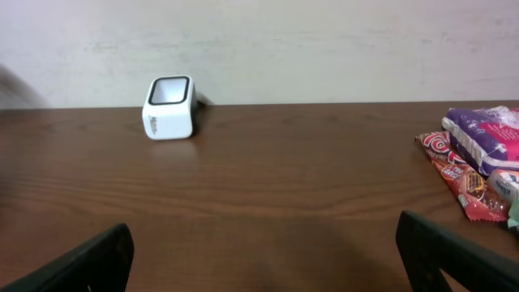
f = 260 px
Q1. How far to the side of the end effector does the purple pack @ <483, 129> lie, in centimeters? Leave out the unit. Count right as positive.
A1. +30.4

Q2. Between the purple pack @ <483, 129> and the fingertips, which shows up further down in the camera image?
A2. the fingertips

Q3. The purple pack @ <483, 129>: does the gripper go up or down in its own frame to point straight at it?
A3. down

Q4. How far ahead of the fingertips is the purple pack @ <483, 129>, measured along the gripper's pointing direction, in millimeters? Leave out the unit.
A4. 259

